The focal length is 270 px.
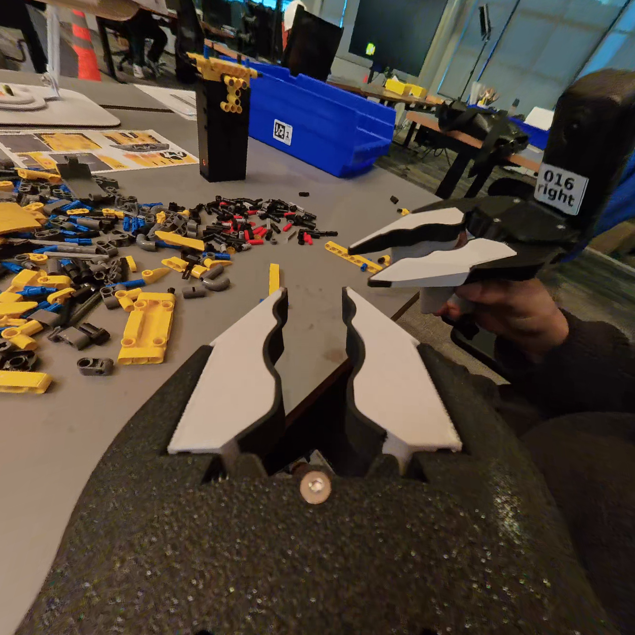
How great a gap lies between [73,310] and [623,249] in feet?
15.981

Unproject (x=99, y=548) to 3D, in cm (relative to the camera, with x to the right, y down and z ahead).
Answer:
(-3.8, 4.1, 4.7)

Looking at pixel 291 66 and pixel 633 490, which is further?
pixel 291 66

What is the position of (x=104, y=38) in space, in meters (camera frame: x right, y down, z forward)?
(-2.389, -3.130, 2.986)

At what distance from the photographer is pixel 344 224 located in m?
0.361

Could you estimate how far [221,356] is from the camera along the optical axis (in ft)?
0.291

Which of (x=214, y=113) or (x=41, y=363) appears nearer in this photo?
(x=41, y=363)

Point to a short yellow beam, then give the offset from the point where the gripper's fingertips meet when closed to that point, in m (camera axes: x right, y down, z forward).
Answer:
(274, 278), offset (-0.039, -0.020, 0.085)

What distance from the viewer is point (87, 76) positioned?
6.866 ft

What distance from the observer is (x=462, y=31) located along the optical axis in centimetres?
477.6

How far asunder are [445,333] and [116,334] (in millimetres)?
1474

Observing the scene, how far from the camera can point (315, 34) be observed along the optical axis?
164.2 centimetres

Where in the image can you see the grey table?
[344, 204]

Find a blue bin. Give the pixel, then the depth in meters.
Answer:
(319,116), 0.440 meters

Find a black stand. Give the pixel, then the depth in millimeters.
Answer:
(223,137), 326 millimeters

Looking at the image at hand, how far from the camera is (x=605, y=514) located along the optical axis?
0.437ft

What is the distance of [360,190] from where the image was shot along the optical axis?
474 mm

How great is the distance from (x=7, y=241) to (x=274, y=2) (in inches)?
289.42

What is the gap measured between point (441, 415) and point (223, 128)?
0.384 metres

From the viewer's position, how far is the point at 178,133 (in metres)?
0.446

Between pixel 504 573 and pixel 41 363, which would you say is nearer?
pixel 504 573
